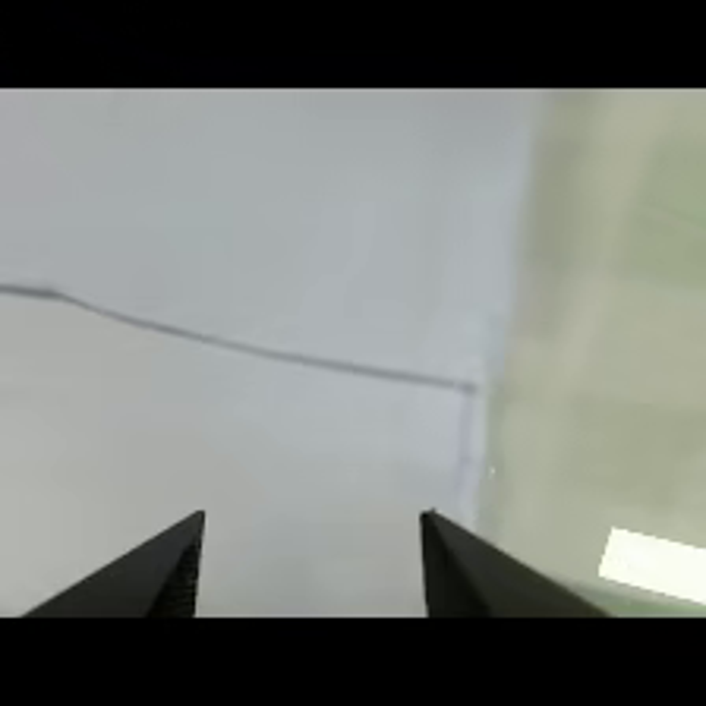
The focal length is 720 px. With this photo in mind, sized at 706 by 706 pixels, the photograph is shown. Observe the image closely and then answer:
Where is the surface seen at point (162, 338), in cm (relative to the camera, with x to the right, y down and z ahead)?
(-5.6, -2.1, 28.0)

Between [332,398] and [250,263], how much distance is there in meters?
0.057

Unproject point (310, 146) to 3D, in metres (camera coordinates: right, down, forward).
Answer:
(0.001, -0.075, 0.221)

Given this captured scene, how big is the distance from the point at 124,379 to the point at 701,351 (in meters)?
0.208

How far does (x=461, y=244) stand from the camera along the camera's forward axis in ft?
0.720

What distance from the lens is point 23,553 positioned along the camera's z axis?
1.255 feet

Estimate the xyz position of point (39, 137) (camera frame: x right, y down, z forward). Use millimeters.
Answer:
(-94, -90, 254)

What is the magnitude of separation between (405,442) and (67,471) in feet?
0.551

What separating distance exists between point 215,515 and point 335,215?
148 millimetres

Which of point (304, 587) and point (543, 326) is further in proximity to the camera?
point (304, 587)

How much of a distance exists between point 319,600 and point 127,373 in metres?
0.129

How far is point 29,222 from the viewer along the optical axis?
0.274 meters

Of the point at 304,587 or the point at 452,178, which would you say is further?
the point at 304,587

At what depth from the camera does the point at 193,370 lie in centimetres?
28.2

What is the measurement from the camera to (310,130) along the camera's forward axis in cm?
21.8

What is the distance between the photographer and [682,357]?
0.694 ft

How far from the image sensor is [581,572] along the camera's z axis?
0.261 metres

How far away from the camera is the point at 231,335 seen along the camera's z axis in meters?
0.267

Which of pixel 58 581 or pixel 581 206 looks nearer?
pixel 581 206

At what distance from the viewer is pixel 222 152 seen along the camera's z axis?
23.2 centimetres
